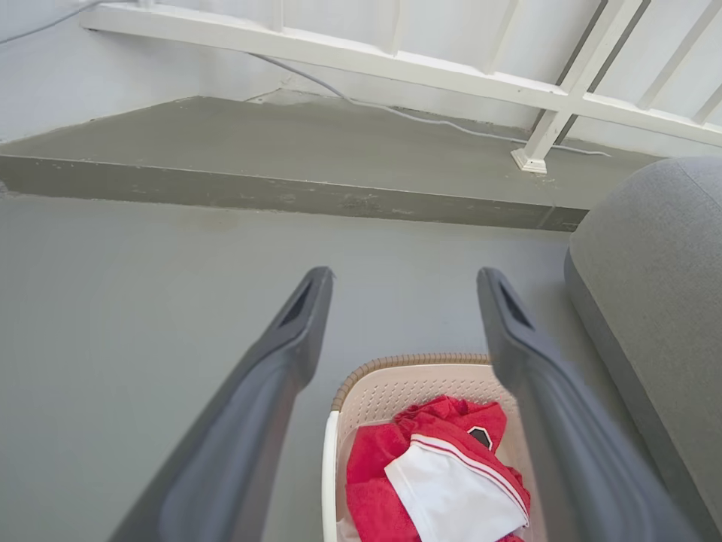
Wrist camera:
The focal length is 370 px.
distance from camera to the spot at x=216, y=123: 28.0 inches.
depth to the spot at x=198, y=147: 25.8 inches.
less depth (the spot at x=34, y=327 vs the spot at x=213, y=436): The spot at x=213, y=436.
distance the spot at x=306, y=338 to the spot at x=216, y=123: 29.0 inches.
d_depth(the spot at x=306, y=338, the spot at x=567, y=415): 1.0 inches.
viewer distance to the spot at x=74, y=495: 15.4 inches.
